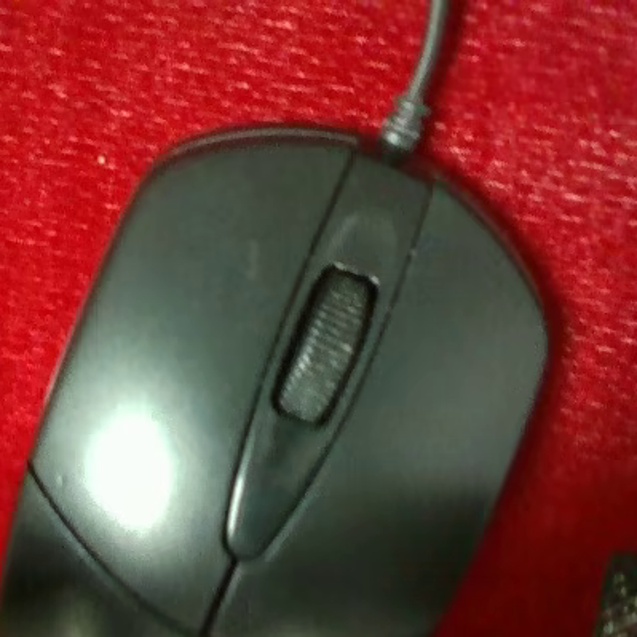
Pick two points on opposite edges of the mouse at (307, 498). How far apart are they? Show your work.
Actual size ~ 5.6 cm
Opposite edges: (48, 396), (469, 563)
Size in the image = sqrt((469 - 48)**2 + (563 - 396)**2) = 453 px
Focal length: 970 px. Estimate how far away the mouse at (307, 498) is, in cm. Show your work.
Distance from the camera = focal length * actual size / size in the image = 970 * 5.6 / 453 = 12.0 cm
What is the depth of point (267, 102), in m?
0.132
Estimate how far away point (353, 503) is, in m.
0.117
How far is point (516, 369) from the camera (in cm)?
12.0
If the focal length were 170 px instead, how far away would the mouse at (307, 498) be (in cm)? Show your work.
Distance from the camera = focal length * actual size / size in the image = 170 * 5.6 / 453 = 2.1 cm
